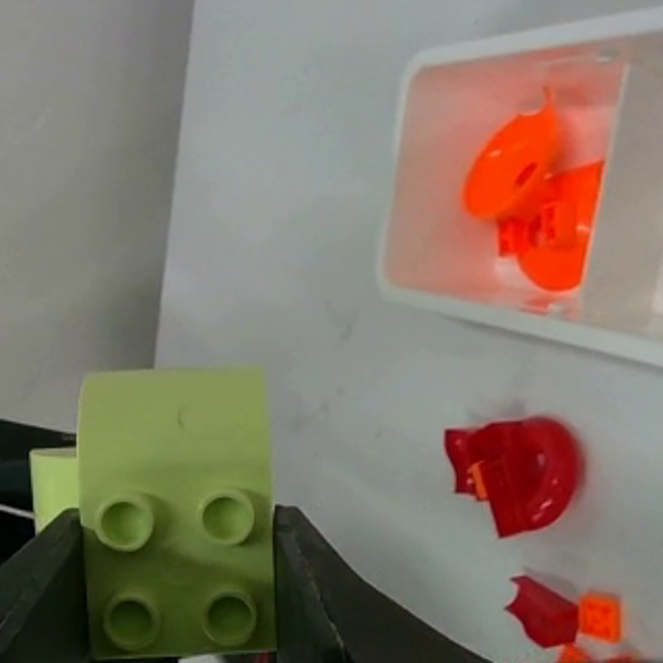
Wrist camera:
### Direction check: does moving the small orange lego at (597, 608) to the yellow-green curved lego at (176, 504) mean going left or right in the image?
Left

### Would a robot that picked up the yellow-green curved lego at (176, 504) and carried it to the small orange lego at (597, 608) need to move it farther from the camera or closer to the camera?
Farther

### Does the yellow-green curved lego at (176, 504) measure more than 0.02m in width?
Yes

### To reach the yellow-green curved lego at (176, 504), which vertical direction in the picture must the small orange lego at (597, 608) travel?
Up

